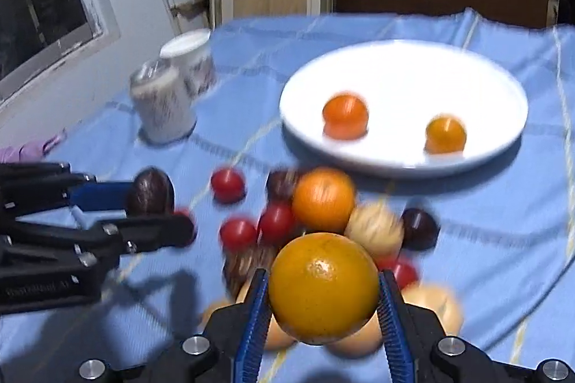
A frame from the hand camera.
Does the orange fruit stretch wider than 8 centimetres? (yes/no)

No.

